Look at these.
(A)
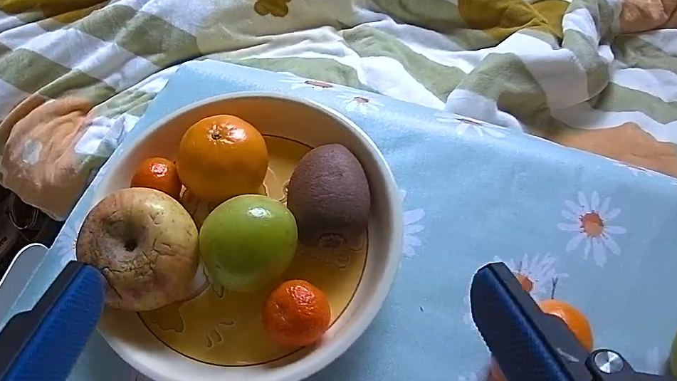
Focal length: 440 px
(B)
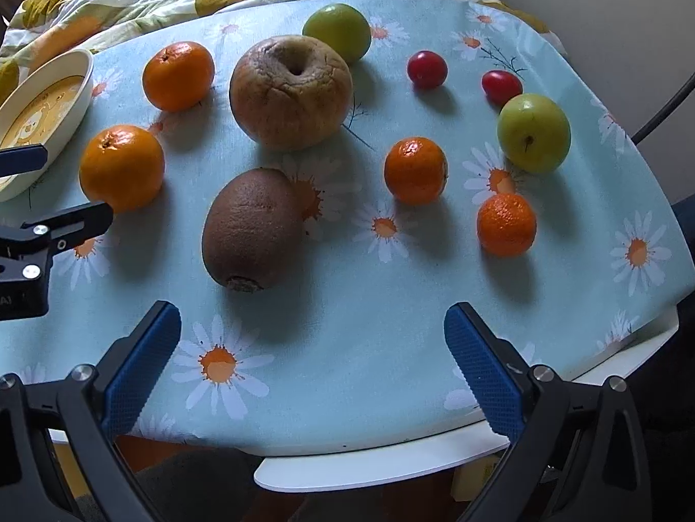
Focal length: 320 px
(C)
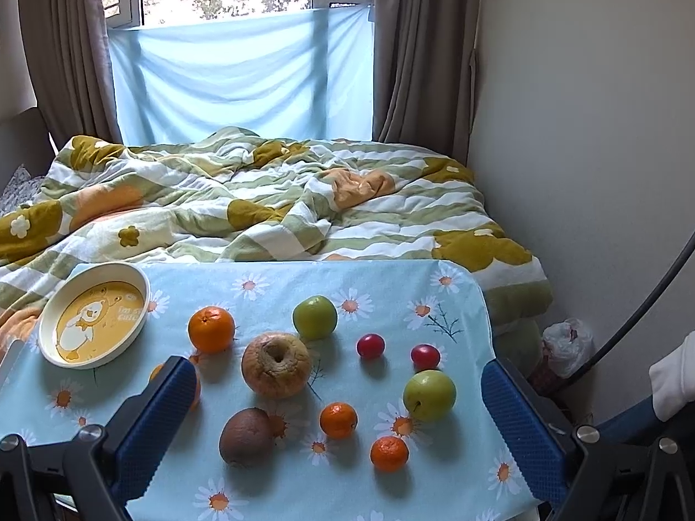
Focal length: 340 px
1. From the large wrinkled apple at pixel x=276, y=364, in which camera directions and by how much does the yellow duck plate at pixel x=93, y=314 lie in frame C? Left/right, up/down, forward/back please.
left: 30.6 cm, up: 2.5 cm, forward: 8.9 cm
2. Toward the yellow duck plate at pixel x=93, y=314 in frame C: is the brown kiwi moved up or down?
up
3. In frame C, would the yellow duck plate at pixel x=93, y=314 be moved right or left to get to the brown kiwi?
right
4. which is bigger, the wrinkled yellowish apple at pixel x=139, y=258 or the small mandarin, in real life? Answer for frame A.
the wrinkled yellowish apple
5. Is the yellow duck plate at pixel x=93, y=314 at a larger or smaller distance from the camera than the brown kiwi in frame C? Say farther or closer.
farther
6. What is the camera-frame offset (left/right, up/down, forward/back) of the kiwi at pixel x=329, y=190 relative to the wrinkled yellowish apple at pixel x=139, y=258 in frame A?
right: 10.2 cm, up: 3.4 cm, forward: 2.6 cm
